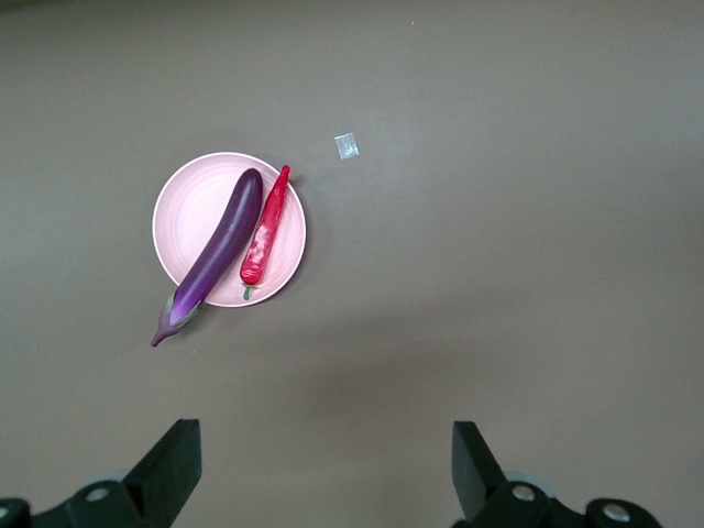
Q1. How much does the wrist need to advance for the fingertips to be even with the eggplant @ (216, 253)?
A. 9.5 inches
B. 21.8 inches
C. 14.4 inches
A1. C

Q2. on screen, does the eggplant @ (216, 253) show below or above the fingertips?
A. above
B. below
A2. A

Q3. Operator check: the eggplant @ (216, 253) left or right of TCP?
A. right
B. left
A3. B

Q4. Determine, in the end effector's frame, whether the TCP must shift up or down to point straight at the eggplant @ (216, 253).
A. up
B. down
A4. A

